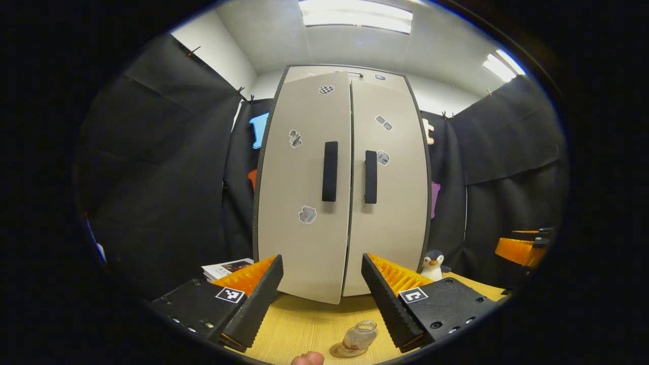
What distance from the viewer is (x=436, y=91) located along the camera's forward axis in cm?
126.4

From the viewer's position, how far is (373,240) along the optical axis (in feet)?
1.176

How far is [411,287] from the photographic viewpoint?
7.5cm

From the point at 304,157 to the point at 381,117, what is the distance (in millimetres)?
242

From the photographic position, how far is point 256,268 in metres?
0.109

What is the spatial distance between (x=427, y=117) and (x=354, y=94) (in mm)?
917

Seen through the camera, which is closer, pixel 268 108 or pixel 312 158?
pixel 312 158

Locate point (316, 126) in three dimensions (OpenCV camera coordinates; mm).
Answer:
(-20, -167, 387)

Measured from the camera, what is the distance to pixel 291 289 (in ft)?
1.148

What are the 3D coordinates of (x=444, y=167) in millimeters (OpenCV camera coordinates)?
(778, -129, 830)

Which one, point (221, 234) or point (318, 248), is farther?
point (221, 234)

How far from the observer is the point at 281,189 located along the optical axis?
38.7 centimetres

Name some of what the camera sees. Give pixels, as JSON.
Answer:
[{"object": "round coaster", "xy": [341, 351]}, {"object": "toy penguin", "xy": [433, 264]}, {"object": "small clear bottle", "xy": [357, 335]}, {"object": "wooden table", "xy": [304, 325]}]

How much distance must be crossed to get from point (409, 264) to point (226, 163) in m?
1.193

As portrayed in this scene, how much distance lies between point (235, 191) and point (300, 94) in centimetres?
83.7

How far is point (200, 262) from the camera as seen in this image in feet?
2.011

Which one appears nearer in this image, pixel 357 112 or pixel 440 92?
pixel 357 112

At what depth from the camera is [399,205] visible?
1.235 ft
